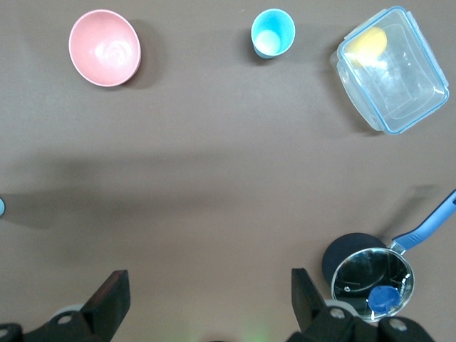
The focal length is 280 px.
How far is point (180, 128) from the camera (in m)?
0.595
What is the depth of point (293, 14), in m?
0.544
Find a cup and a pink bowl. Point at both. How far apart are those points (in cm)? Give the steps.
Cup: at (273, 28), depth ≈ 53.8 cm
Pink bowl: at (105, 49), depth ≈ 55.4 cm
Offset in the image plane ≈ 34.0 cm
Depth offset = 55.4 − 53.8 = 1.6 cm
Total distance = √(offset in the image plane² + depth offset²) = √(34.0² + 1.6²) = 34.0 cm
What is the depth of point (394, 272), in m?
0.598
